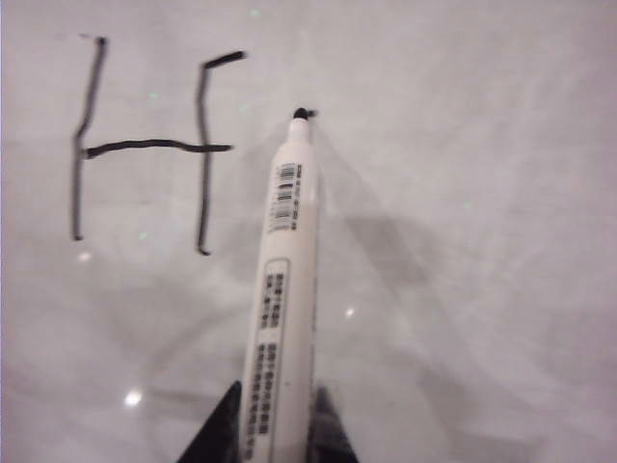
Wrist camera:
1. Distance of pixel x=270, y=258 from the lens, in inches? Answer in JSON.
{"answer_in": 4.2}
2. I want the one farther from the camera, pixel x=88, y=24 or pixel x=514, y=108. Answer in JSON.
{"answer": "pixel x=88, y=24"}
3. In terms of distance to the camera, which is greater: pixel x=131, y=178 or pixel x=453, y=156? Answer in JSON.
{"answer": "pixel x=131, y=178"}
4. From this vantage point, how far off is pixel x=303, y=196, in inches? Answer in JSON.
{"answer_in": 4.6}
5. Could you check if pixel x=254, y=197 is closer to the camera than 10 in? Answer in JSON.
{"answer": true}
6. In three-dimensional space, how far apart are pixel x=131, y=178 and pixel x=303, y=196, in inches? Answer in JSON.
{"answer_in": 3.5}
